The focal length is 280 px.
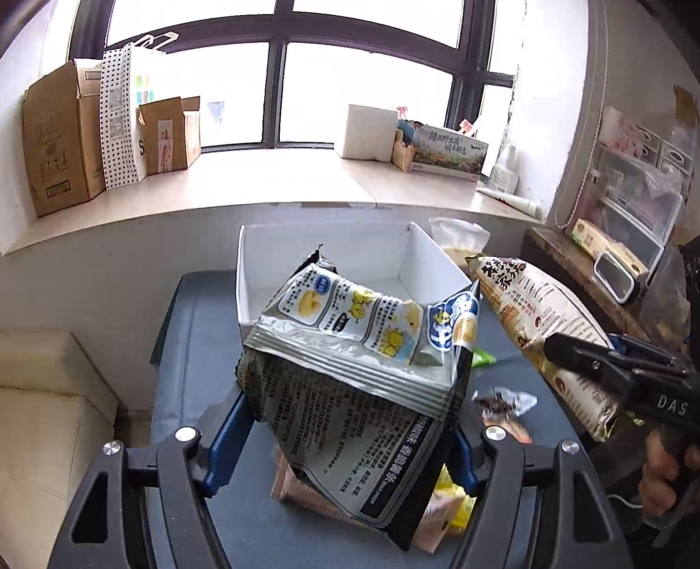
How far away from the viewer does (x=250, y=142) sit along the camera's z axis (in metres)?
0.853

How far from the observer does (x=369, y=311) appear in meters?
0.096

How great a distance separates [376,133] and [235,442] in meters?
0.870

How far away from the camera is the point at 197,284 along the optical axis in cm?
45.7

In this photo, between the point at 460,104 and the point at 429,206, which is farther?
the point at 460,104

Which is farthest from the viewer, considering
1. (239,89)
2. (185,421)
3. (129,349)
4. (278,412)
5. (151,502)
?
(239,89)

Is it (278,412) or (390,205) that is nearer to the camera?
(278,412)

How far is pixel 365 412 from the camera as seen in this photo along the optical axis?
82 mm

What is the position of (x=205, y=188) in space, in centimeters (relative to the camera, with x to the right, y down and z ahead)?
(-29.2, -20.0, 49.4)

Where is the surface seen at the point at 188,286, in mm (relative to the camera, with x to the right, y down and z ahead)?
(-293, 0, 449)

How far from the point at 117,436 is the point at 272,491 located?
891mm

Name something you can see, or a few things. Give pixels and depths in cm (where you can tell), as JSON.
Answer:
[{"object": "cream bag", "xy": [533, 316]}, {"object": "blue table", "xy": [187, 353], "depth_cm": 33.6}, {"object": "white box", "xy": [365, 251], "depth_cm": 47.9}, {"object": "small dark wrapper", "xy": [501, 400], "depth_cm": 30.9}, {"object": "silver chip bag", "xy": [360, 389], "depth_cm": 8.1}]

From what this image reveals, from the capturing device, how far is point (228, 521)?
0.590 ft

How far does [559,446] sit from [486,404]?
288 mm

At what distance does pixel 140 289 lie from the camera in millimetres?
457

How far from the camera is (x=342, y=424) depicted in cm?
8.5

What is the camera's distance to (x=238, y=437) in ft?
0.263

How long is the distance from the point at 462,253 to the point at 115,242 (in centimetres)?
66.1
